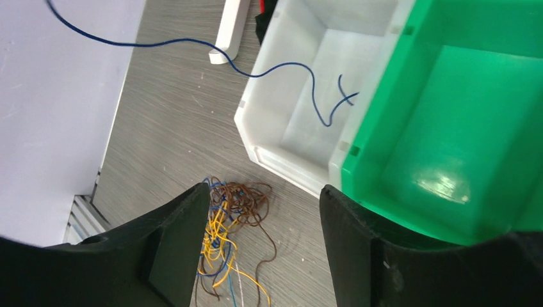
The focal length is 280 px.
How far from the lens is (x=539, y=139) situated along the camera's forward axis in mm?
197

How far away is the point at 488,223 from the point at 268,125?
0.686ft

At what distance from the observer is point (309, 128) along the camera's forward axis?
0.309 m

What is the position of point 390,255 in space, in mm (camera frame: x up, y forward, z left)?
(-23, 65, -29)

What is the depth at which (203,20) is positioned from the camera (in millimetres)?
444

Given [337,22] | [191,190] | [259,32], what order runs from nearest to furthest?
[191,190] → [337,22] → [259,32]

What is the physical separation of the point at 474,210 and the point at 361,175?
0.094 m

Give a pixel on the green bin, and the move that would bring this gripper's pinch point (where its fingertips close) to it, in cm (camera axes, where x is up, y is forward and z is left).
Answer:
[384, 148], offset (2.5, 7.9, -9.9)

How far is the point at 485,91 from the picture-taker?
219mm

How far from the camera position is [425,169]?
238mm

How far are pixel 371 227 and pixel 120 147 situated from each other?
22.96 inches

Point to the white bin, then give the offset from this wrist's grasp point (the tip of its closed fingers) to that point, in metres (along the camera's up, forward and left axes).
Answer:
(281, 164), offset (0.011, 0.129, -0.016)

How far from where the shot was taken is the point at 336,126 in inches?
11.43

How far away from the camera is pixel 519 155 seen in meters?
0.203

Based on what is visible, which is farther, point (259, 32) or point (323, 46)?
point (259, 32)

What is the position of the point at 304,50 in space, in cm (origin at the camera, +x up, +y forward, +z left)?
(11.4, 29.4, -3.9)

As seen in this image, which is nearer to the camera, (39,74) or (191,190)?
(191,190)

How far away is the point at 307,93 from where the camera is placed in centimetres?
31.5

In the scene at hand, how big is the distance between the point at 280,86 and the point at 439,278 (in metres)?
0.257
